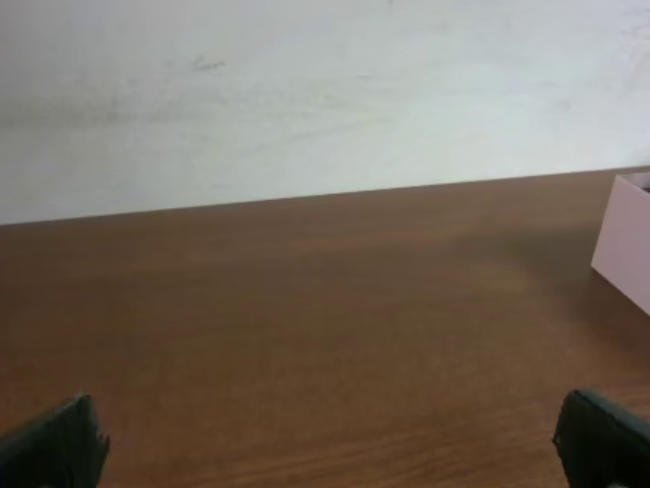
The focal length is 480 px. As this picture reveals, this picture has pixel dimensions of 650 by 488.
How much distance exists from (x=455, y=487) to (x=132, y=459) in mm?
191

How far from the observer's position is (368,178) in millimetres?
638

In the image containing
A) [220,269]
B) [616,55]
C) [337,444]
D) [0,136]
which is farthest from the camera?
[616,55]

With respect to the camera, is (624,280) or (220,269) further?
(220,269)

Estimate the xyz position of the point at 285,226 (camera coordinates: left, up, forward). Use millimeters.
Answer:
(45, 20, 561)

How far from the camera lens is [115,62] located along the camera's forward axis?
0.536 m

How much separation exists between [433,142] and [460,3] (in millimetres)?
164

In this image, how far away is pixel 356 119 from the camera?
0.598m

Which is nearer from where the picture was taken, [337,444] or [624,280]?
[337,444]

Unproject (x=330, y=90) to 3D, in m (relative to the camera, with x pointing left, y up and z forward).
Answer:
(-0.006, 0.184, 0.578)

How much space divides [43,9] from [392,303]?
1.538 ft

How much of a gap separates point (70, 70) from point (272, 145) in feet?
0.778

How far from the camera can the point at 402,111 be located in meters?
0.600

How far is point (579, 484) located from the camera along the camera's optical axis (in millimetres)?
87

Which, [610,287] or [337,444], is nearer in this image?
[337,444]

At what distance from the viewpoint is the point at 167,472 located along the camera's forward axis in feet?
0.923

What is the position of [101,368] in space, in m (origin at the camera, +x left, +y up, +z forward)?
(0.168, -0.094, 0.362)

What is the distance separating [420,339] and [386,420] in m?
0.085

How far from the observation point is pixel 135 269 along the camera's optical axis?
19.39 inches

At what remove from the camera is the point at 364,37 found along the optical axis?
21.80 inches

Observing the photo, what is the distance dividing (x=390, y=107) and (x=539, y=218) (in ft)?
0.731

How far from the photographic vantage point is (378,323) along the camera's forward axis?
0.395 m

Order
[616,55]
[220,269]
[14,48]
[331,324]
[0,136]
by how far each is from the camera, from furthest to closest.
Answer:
[616,55]
[0,136]
[14,48]
[220,269]
[331,324]
